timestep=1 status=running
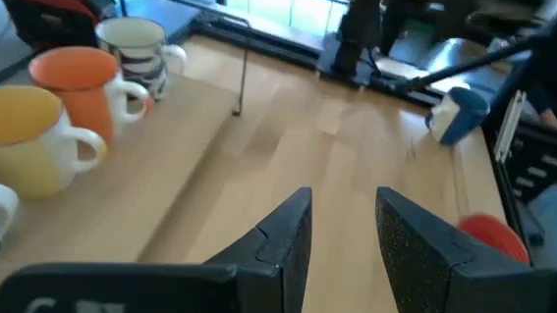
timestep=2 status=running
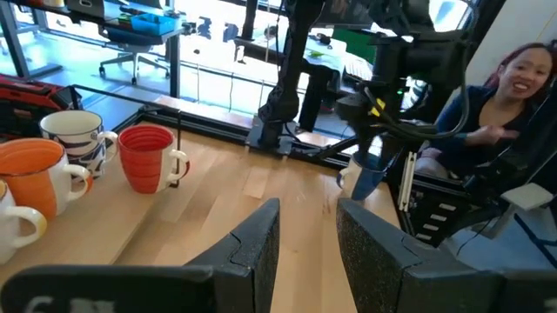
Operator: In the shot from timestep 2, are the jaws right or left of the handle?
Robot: right
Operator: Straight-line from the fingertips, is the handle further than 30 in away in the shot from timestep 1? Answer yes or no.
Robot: no
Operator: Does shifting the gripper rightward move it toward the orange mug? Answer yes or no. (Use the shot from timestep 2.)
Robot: no
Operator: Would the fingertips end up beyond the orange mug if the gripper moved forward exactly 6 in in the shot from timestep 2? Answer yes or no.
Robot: no
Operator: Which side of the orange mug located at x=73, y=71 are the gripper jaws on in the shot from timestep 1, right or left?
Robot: right
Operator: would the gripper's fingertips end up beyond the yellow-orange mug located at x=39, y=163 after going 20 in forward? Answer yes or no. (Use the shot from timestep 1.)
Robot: yes
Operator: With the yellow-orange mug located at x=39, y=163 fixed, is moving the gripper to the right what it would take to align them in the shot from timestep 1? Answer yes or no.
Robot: no
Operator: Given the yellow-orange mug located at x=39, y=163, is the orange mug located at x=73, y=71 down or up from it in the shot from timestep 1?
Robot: up
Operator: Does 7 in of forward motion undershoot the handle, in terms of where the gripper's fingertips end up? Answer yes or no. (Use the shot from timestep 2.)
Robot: yes
